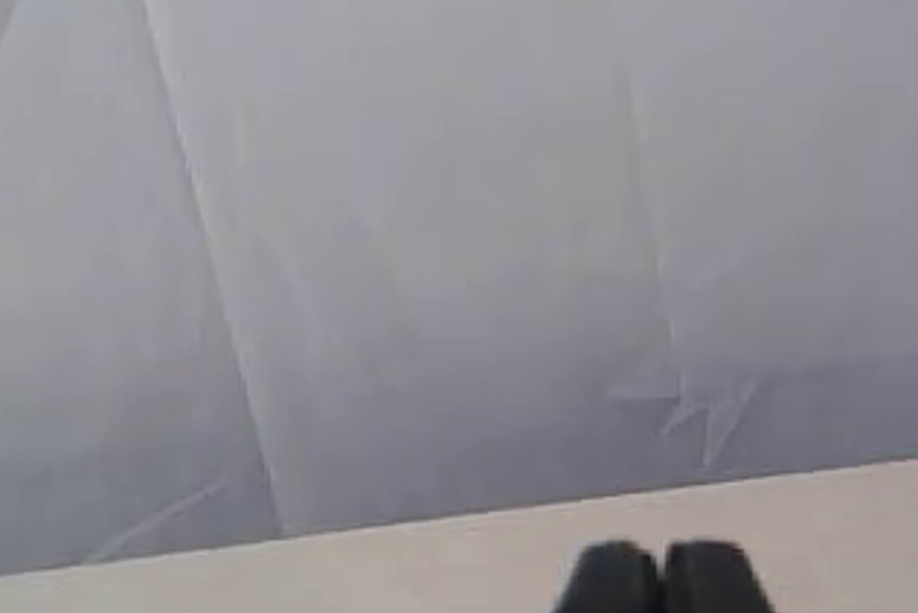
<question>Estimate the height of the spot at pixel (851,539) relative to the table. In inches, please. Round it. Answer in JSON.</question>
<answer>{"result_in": 0}</answer>
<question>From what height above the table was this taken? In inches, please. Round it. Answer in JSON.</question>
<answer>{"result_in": 12}</answer>
